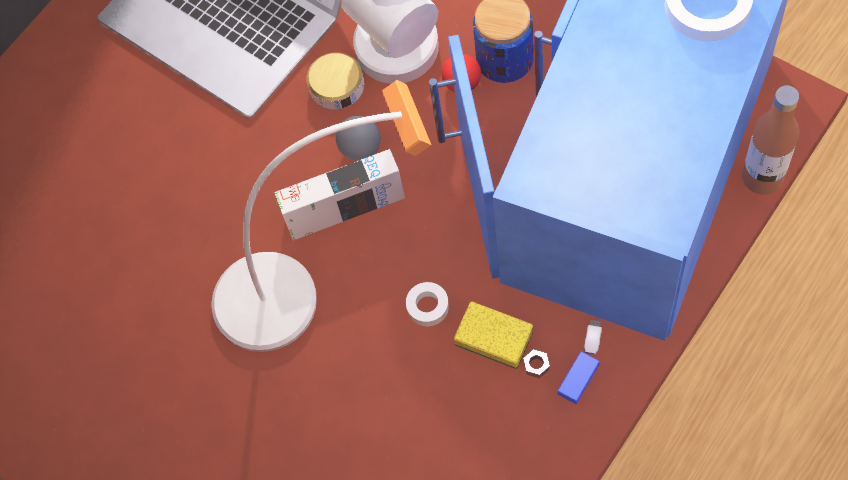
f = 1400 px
Q1. What's the length of the vector from the nut @ 539,356 to the sponge @ 493,335? Measure in metres.
A1. 0.07m.

Q2. How far does the camera sit from the sponge @ 493,335? Measure in metres.
A2. 1.93m.

Q3. camera to the jar @ 503,39 distance pls
Measure in metres.
A3. 2.01m.

Q4. Now find how far the jar @ 503,39 is from the box @ 340,194. Measure in metres.
A4. 0.33m.

Q5. Say which is more distant from the camera: the spot at pixel 363,227 or the spot at pixel 752,261.
A5. The spot at pixel 752,261.

Q6. What's the distance from my viewpoint to the nut @ 539,356? Measure in metres.
A6. 1.92m.

Q7. Estimate the camera's range to the spot at pixel 787,20. Measure in metres.
A7. 3.11m.

Q8. The spot at pixel 154,36: how much farther than the spot at pixel 604,43? Measure in metres.
A8. 0.38m.

